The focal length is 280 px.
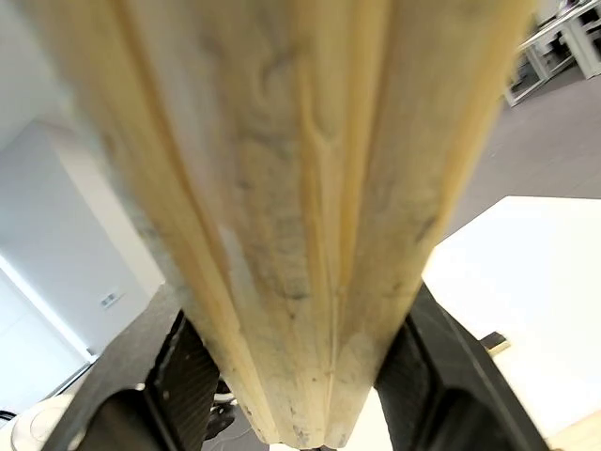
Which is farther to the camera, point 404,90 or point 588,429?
point 588,429

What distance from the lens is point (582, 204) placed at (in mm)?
496

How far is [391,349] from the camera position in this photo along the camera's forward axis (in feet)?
0.213

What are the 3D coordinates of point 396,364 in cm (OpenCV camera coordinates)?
(2.2, 2.7, 6.3)

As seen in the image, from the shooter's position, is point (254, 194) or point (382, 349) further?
point (382, 349)

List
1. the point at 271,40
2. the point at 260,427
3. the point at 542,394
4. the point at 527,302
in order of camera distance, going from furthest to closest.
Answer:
the point at 527,302, the point at 542,394, the point at 260,427, the point at 271,40

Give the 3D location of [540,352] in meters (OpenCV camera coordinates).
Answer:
(0.289, 0.131, 0.338)

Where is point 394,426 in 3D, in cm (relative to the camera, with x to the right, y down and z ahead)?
(2.3, 4.3, 6.7)

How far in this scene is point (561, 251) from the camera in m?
0.446

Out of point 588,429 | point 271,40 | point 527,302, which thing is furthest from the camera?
point 527,302

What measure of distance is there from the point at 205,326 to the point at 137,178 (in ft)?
0.110

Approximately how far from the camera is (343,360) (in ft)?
0.214

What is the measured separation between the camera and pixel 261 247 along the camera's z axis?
4.9cm

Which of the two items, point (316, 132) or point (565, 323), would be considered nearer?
point (316, 132)

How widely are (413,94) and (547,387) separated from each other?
1.329 ft

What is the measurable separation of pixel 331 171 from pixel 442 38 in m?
0.020

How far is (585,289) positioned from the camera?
36.4cm

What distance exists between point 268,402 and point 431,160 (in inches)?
2.97

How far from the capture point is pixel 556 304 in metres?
0.376

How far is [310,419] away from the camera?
0.089m

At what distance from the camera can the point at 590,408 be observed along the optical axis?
0.245 metres

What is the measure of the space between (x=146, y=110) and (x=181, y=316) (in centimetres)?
4.2
